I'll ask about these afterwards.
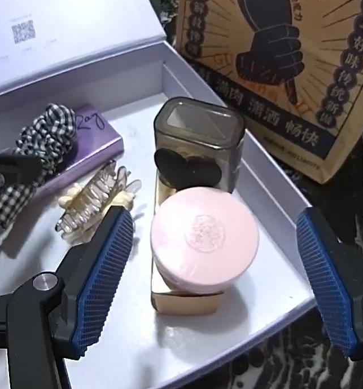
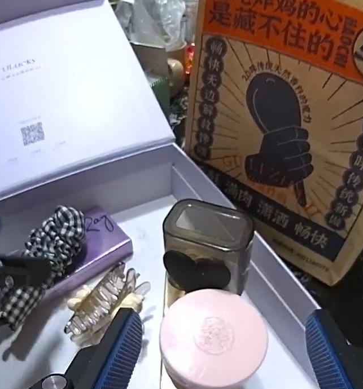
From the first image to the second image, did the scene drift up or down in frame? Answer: down
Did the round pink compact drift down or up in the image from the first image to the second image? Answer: down
